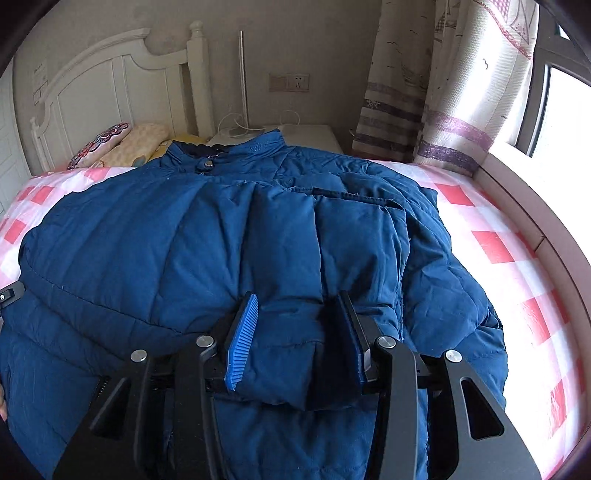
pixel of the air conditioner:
not in the image
